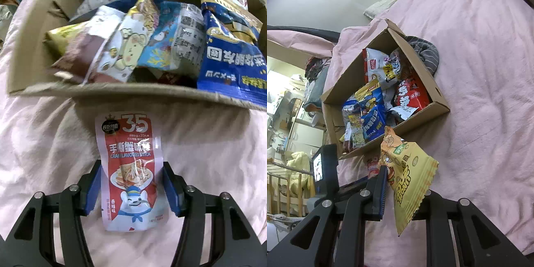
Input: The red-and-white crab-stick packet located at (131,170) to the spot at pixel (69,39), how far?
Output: About 4.7 inches
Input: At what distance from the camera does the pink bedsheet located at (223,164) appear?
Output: About 4.8 inches
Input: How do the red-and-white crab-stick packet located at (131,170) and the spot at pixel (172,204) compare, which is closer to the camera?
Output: The spot at pixel (172,204)
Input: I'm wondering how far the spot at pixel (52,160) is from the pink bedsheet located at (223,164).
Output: About 7.7 inches
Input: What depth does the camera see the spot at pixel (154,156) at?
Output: About 4.3 inches
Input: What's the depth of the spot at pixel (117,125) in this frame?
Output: About 4.4 inches
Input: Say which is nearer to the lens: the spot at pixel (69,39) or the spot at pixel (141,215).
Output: The spot at pixel (69,39)
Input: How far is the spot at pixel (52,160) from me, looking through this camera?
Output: About 4.5 inches
